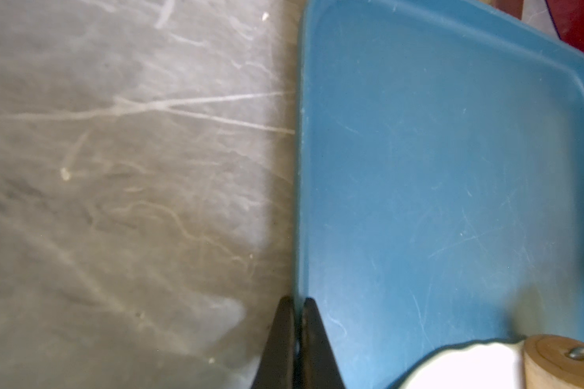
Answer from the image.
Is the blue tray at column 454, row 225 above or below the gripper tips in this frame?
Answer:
above
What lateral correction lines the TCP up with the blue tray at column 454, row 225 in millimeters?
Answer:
83 millimetres to the right
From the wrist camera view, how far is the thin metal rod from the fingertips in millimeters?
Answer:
approx. 163 millimetres
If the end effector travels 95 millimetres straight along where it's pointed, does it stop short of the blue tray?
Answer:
no
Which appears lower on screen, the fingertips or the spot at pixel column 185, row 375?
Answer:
the spot at pixel column 185, row 375
